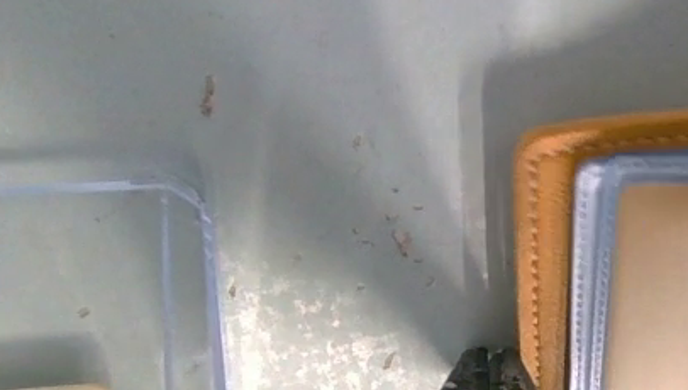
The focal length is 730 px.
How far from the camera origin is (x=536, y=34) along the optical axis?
107 mm

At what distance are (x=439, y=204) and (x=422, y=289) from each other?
19mm

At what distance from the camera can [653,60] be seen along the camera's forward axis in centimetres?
11.2

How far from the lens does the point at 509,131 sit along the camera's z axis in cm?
11.6

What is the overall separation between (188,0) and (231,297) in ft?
0.161

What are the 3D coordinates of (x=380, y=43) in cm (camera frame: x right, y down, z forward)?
(0.5, -2.1, 10.5)

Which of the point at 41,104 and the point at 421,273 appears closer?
the point at 41,104

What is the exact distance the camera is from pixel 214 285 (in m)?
0.124

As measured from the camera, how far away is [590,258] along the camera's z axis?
0.116m

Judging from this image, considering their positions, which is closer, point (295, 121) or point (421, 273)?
point (295, 121)

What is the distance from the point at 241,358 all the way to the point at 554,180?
0.063 m

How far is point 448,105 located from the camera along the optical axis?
112 millimetres

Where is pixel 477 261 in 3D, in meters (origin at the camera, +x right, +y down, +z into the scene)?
(0.024, 0.012, 0.130)

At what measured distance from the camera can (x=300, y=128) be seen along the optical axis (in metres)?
0.111

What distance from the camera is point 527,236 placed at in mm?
121

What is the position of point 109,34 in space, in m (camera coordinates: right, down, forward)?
(-0.028, -0.019, 0.100)

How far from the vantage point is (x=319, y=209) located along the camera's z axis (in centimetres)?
11.9

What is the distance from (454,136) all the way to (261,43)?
32mm

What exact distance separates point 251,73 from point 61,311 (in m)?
0.049

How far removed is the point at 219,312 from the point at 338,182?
31mm
